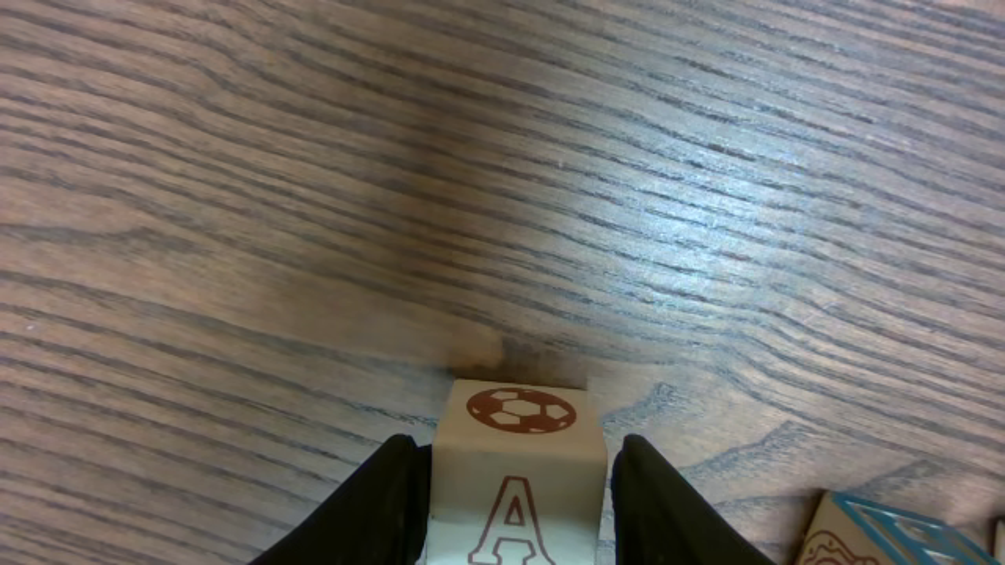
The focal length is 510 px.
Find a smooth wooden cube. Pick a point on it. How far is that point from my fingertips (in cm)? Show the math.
Where the fingertips would meet: pixel (499, 463), depth ≈ 9.5 cm
Smooth wooden cube: pixel (518, 444), depth ≈ 8.5 cm
Ahead = object depth - fingertip depth = 8.5 - 9.5 = -1.0 cm
Right of the fingertips ≈ 0.3 cm
Down from the fingertips ≈ -0.7 cm
Straight-line distance = sqrt(ahead^2 + right^2 + down^2) = sqrt((-1.0)^2 + 0.3^2 + (-0.7)^2) = 1.3 cm
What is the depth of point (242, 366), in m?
0.119
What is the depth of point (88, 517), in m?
0.128
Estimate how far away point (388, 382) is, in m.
0.118
